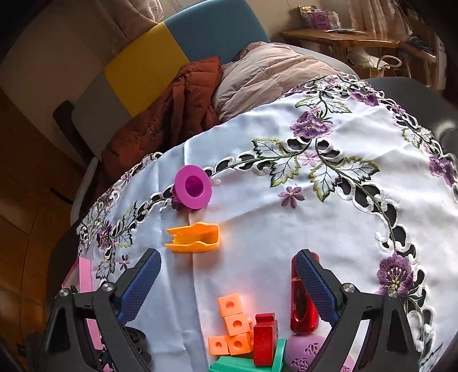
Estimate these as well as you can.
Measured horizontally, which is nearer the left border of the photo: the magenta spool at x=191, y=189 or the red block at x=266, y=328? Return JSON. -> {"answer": "the magenta spool"}
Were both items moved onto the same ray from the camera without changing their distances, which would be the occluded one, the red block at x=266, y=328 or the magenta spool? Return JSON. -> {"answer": "the magenta spool"}
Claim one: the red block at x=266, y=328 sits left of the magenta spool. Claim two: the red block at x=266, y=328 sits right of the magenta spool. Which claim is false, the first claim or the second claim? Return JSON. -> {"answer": "the first claim"}
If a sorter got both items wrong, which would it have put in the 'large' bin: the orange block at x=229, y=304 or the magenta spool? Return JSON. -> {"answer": "the orange block"}
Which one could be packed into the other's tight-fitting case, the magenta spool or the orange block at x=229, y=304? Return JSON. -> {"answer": "the orange block"}
